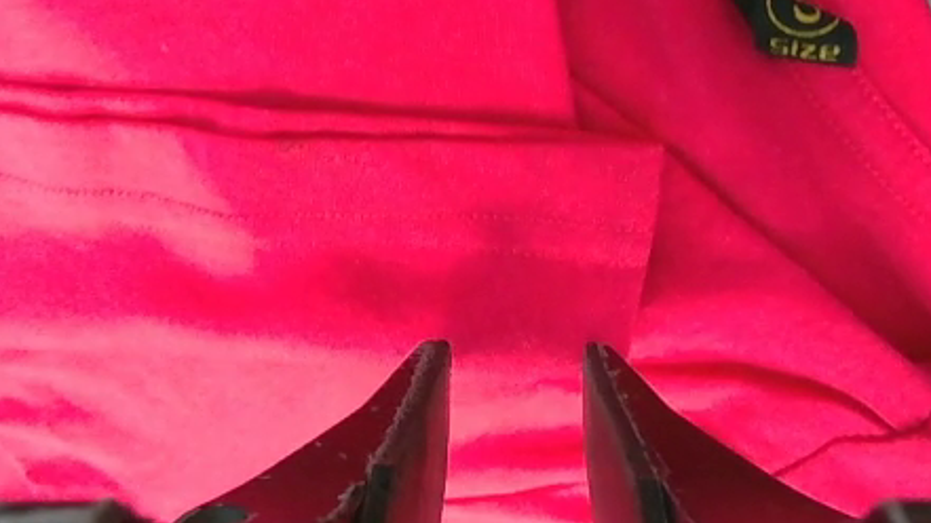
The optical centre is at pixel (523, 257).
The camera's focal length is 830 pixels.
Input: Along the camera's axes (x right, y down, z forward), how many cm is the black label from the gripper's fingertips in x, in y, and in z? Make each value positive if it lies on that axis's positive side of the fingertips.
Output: (4.5, -5.6, -1.8)
